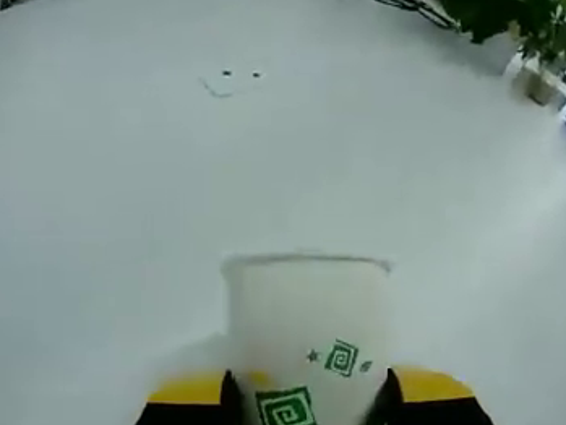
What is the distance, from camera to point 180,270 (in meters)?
0.220

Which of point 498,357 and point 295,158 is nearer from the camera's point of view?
point 498,357

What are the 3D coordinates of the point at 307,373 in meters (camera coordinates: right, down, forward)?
(0.006, 0.044, 0.086)

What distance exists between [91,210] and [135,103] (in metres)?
0.139

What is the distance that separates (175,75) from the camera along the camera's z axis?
1.184 ft

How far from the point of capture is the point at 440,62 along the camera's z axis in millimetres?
548

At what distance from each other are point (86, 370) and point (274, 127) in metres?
0.264

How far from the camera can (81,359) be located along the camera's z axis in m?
0.169

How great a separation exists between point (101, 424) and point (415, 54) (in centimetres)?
66.0

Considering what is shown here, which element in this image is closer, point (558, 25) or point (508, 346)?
point (508, 346)

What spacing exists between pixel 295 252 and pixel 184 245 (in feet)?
0.260

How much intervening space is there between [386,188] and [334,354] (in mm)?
236

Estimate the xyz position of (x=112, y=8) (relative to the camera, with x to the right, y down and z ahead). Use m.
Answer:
(-0.312, -0.361, 0.480)

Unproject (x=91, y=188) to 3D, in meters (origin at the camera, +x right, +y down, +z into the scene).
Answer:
(-0.155, -0.019, 0.245)

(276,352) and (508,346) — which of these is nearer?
(276,352)

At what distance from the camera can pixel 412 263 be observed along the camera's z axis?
255 mm

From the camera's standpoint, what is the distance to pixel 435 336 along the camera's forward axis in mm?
218

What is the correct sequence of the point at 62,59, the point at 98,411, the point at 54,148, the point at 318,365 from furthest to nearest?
the point at 62,59, the point at 54,148, the point at 98,411, the point at 318,365

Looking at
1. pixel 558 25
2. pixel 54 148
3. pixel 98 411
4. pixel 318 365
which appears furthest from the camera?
pixel 558 25

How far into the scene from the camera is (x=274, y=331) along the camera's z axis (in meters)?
0.091

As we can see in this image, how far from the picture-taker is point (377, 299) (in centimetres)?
9.8

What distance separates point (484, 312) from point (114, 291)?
0.277m

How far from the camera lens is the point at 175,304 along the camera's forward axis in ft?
0.673
